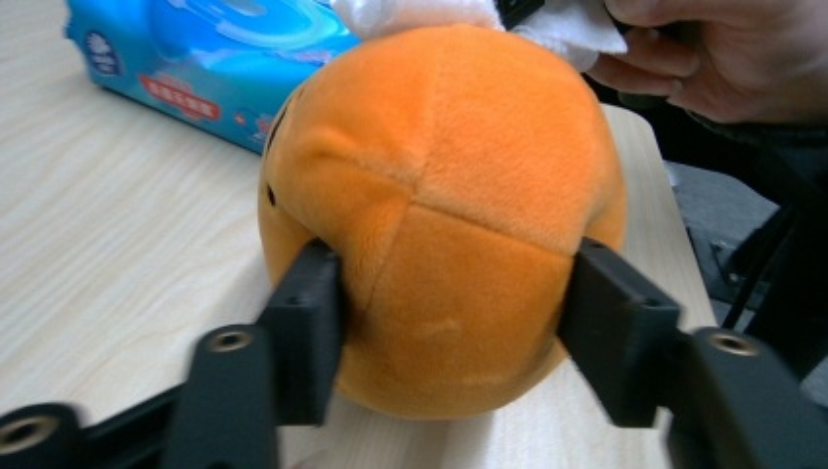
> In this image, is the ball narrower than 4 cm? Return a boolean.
False
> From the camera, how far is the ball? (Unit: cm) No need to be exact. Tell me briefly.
From the lens, the ball is about 8 cm away.
